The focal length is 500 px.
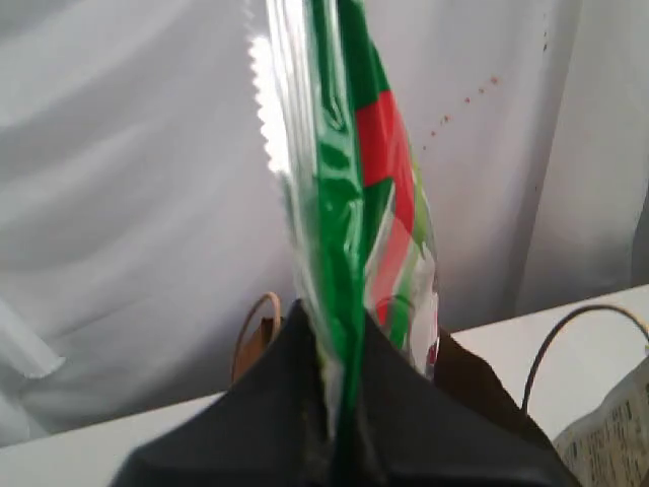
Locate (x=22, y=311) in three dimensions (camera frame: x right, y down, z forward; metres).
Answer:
(-0.405, 0.124, 0.682)

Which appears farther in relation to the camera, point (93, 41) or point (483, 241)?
point (483, 241)

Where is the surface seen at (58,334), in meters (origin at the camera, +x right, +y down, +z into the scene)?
(-0.384, 0.165, 0.732)

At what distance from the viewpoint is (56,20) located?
0.527 meters

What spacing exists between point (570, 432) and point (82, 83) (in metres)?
0.602

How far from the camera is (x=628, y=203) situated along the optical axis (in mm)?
695

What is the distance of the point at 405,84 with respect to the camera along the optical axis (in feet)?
2.076

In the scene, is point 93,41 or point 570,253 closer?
point 93,41

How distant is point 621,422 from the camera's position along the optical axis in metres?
0.373

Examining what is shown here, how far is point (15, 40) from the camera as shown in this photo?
52.5 cm

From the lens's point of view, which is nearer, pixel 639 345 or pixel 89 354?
pixel 639 345

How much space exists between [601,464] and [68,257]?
0.641m

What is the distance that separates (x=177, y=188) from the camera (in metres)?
0.667

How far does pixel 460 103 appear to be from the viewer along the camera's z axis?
654 mm

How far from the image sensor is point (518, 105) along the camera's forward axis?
66.1 centimetres

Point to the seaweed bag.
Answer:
(345, 203)

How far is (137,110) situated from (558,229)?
1.969 feet
